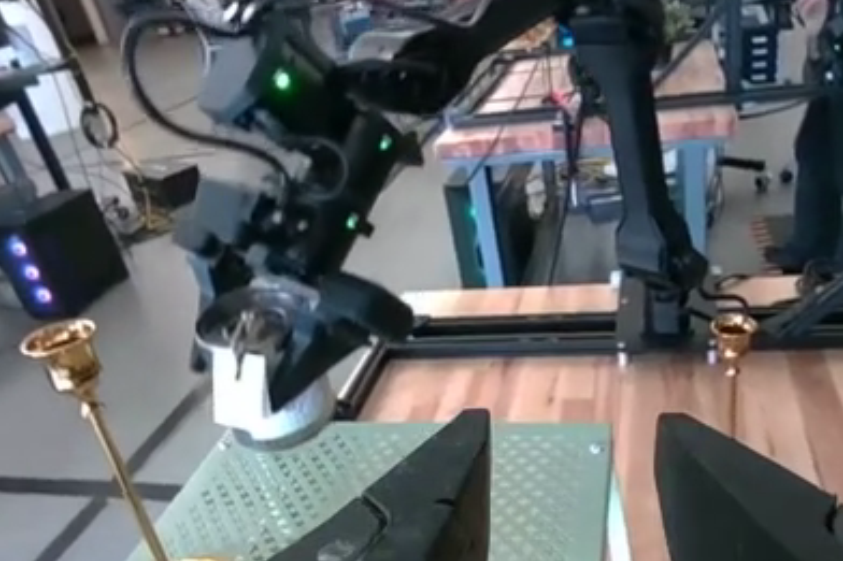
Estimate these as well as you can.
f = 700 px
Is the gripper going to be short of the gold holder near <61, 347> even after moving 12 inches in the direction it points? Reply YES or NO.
NO.
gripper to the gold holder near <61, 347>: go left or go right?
left
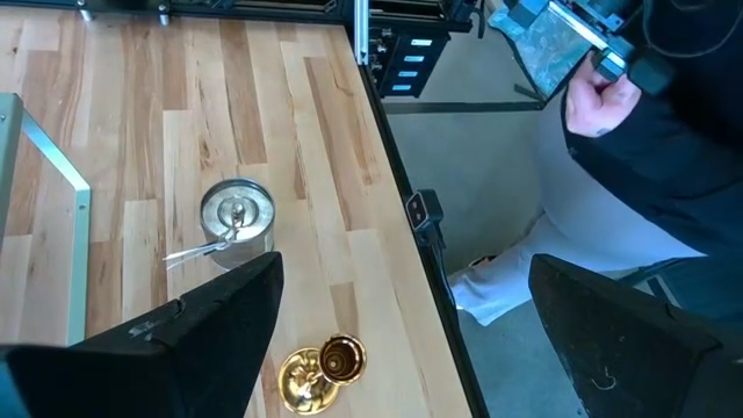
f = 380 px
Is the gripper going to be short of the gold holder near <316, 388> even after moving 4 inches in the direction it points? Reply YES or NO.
YES.
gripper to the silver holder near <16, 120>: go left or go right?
left
